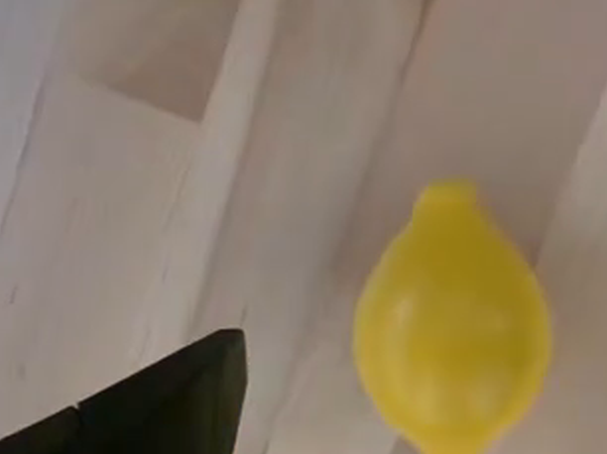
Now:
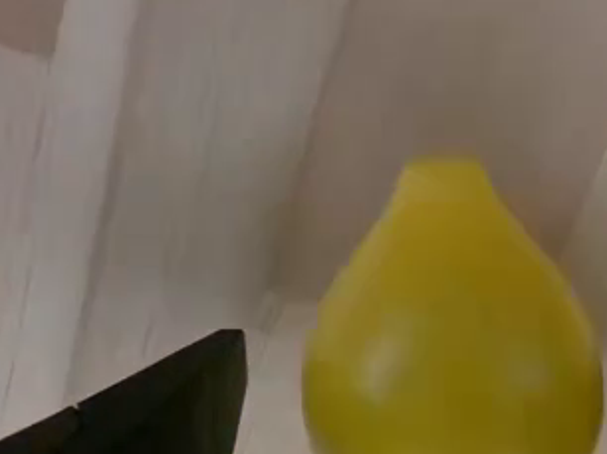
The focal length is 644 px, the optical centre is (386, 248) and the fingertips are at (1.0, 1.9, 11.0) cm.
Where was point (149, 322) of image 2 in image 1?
[247, 301]
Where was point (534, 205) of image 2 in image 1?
[516, 223]
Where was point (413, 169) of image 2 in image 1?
[431, 187]
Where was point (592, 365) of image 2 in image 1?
[545, 317]
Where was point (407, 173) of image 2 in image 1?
[427, 189]
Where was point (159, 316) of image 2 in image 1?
[255, 296]
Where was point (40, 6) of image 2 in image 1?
[197, 90]
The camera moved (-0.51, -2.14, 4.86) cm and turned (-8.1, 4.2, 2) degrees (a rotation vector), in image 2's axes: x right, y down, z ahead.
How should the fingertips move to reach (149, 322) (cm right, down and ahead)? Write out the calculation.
Match in image 1: (247, 301)
Lens distortion: small
Without the rotation = (247, 301) rotated by (8.1, -4.2, -2) degrees = (197, 216)
Disparity in y = 216 - 322 = -106 px
Pixels from centre = 216 - 248 = -32 px
Depth = (focal length · move down - pixels from centre · move ahead) / disparity = (644 · (-2.14) - (-32) · 4.86) / (-106) = (-1378.16 - (-155.52)) / (-106) = -1222.64 / (-106) = 11.5 cm
Right of the camera = (x - centre x) · depth / focal length = (149 - 386) · 11.5 / 644 = -4.2 cm
Down from the camera = (y - centre y) · depth / focal length = (322 - 248) · 11.5 / 644 = 1.3 cm
Offset = (right, down, depth) - fingertips = (-4.2, 1.3, 11.5) - (1.0, 1.9, 11.0) = (-5.2, -0.6, 0.5) cm
Between the fingers? no
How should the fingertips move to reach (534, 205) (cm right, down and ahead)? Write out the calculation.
Match in image 1: (516, 223)
Lens distortion: small
Without the rotation = (516, 223) rotated by (8.1, -4.2, -2) degrees = (467, 128)
Disparity in y = 128 - 205 = -77 px
Pixels from centre = 128 - 248 = -120 px
Depth = (focal length · move down - pixels from centre · move ahead) / disparity = (644 · (-2.14) - (-120) · 4.86) / (-77) = (-1378.16 - (-583.2)) / (-77) = -794.96 / (-77) = 10.3 cm
Right of the camera = (x - centre x) · depth / focal length = (534 - 386) · 10.3 / 644 = 2.4 cm
Down from the camera = (y - centre y) · depth / focal length = (205 - 248) · 10.3 / 644 = -0.7 cm
Offset = (right, down, depth) - fingertips = (2.4, -0.7, 10.3) - (1.0, 1.9, 11.0) = (1.4, -2.6, -0.7) cm
Between the fingers? no
